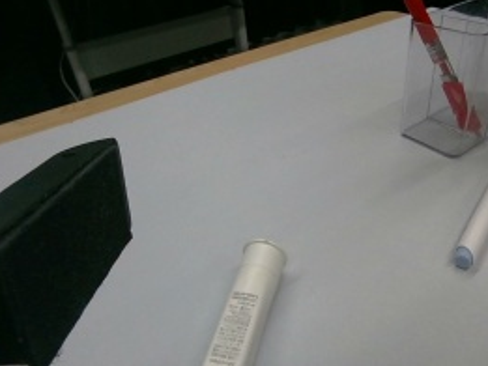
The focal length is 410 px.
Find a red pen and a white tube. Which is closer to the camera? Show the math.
Red pen: pixel (464, 111), depth ≈ 30.9 cm
White tube: pixel (236, 365), depth ≈ 18.3 cm
Compare the depths: 18.3 < 30.9
Answer: white tube
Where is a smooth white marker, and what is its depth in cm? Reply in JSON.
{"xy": [475, 236], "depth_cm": 24.6}
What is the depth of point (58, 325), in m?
0.069
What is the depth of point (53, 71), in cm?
170.5
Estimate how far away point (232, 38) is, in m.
1.997
